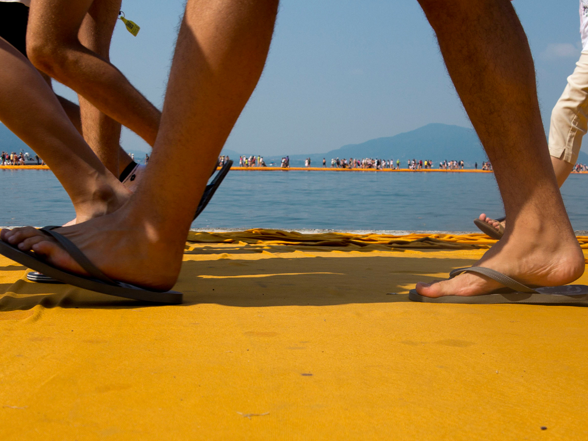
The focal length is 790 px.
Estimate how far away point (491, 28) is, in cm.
109.5
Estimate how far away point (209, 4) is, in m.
1.00
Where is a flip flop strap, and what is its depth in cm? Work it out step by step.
Pixel: (495, 277)
Endpoints: (454, 269), (536, 291)
Size in the image = sqrt((536 - 454)**2 + (291 - 269)**2) = 85 px
True size ~ 12.0 cm
Distance = focal length * true size / size in the image = 790 * 12.0 / 85 = 111.5 cm
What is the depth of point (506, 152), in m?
1.11
